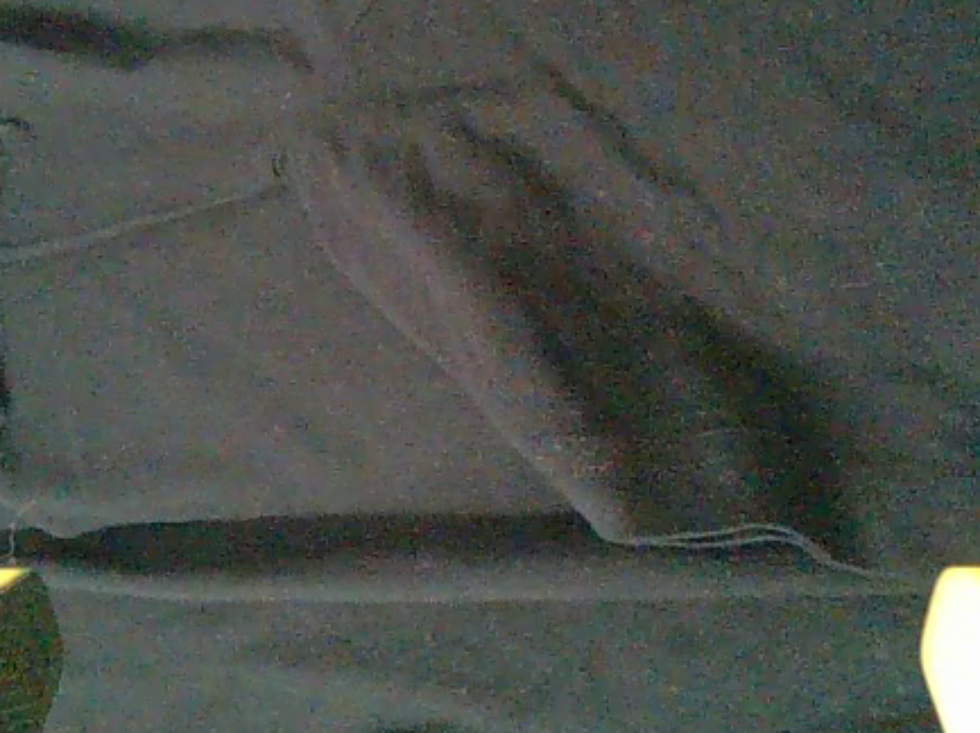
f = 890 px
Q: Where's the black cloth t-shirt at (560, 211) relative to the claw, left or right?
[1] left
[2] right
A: 2
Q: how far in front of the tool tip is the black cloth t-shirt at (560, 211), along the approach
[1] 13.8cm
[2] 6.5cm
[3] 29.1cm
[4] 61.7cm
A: 1
